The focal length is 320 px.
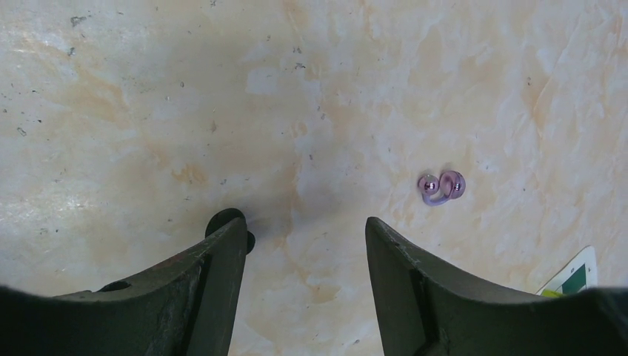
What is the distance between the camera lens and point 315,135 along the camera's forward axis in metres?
0.169

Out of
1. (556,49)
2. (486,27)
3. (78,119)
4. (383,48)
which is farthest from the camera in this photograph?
(556,49)

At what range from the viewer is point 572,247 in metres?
0.323

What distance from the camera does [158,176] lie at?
0.144 metres

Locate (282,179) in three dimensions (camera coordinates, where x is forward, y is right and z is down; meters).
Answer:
(0.170, -0.017, -0.001)

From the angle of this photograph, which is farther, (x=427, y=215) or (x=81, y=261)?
(x=427, y=215)

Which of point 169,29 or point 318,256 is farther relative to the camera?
point 318,256

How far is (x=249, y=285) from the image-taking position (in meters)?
0.181

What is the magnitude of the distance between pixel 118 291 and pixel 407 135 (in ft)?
0.552

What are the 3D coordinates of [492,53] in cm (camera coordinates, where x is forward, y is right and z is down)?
(20.2, 11.4, -8.0)

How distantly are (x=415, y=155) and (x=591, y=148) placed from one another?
0.656ft

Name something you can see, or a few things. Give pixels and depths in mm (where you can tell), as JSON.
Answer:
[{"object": "tiny black rounded earbud", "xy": [226, 219]}, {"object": "bare beige marbled desk", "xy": [148, 89], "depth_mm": 132}, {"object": "pale purple rings", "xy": [441, 186]}]

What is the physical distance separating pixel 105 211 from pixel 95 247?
1.8 centimetres

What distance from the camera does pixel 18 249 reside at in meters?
0.131

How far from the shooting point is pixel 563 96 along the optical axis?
244 millimetres

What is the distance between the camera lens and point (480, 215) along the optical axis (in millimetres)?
246

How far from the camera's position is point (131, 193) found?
0.465 feet

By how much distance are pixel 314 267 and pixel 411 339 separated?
0.384ft
